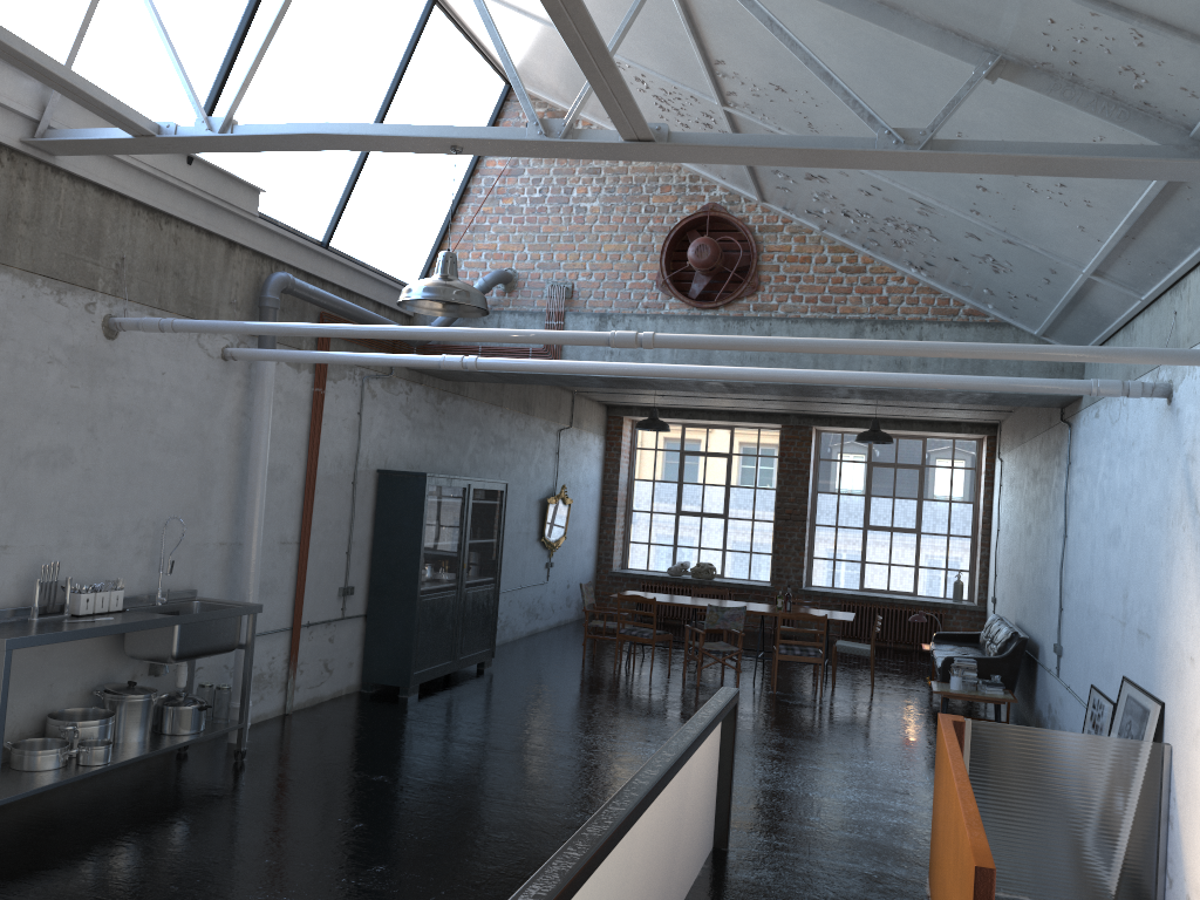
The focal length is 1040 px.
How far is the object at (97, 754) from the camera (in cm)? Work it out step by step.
Opposite edges: (77, 752), (111, 752)
Physical size ≈ 21.5 cm
Size in the image = 111 - 77 = 34 px
Distance = focal length * physical size / size in the image = 1040 * 21.5 / 34 = 657.6 cm
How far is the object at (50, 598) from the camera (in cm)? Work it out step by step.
Opposite edges: (39, 579), (39, 617)
Physical size ≈ 24.3 cm
Size in the image = 617 - 579 = 38 px
Distance = focal length * physical size / size in the image = 1040 * 24.3 / 38 = 665.1 cm
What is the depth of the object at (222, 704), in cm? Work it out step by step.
Opposite edges: (223, 684), (219, 722)
Physical size ≈ 28.7 cm
Size in the image = sqrt((223 - 219)^2 + (722 - 684)^2) = 38 px
Distance = focal length * physical size / size in the image = 1040 * 28.7 / 38 = 785.5 cm
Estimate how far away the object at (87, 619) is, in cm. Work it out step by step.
Opposite edges: (65, 620), (115, 618)
Physical size ≈ 31.3 cm
Size in the image = sqrt((115 - 65)^2 + (620 - 618)^2) = 50 px
Distance = focal length * physical size / size in the image = 1040 * 31.3 / 50 = 651.0 cm
